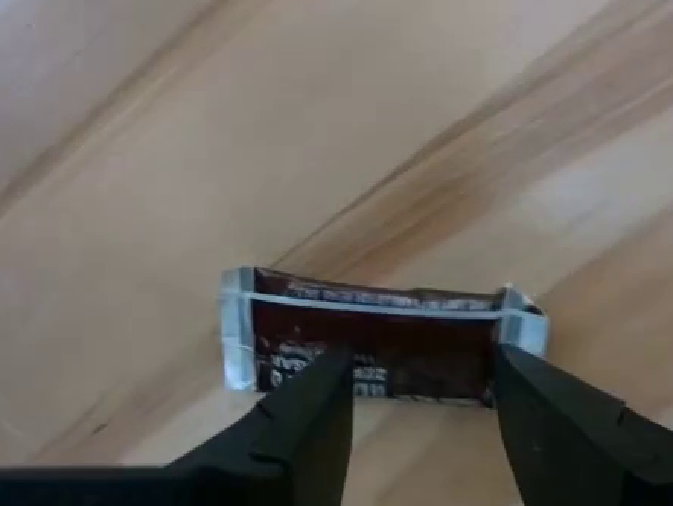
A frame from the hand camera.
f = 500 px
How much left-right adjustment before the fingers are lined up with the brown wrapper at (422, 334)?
Left by 0.1 centimeters.
